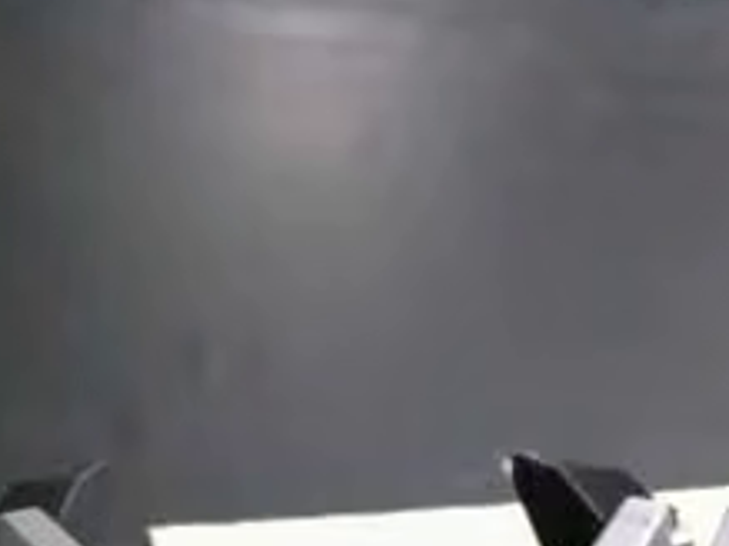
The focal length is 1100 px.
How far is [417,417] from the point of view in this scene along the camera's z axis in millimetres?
301

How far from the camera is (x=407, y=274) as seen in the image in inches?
13.98

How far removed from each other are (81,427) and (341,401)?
0.231 ft

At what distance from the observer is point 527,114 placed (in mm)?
456

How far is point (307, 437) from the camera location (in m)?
0.29

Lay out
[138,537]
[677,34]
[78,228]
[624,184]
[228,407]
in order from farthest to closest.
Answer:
[677,34] → [624,184] → [78,228] → [228,407] → [138,537]

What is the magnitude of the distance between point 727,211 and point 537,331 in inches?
4.63

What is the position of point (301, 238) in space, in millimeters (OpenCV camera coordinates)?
(-22, -12, 364)

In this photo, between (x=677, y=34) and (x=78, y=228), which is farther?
(x=677, y=34)

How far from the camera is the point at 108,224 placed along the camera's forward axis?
0.35 meters

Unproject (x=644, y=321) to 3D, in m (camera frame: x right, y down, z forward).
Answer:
(0.087, 0.015, 0.352)

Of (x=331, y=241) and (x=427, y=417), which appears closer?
(x=427, y=417)

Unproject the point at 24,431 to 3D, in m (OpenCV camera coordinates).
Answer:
(-0.088, 0.041, 0.277)

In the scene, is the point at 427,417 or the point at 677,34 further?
the point at 677,34

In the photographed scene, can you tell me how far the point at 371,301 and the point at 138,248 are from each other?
0.08 meters

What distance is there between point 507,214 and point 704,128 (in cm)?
12.2

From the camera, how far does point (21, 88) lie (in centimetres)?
41.7

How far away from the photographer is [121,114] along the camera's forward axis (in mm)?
413

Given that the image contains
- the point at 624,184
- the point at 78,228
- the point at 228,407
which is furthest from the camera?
the point at 624,184

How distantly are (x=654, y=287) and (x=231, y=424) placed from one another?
0.16m

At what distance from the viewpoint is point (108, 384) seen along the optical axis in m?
0.29

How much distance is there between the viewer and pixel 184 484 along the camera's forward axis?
27.0 cm

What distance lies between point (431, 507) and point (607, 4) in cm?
35.9
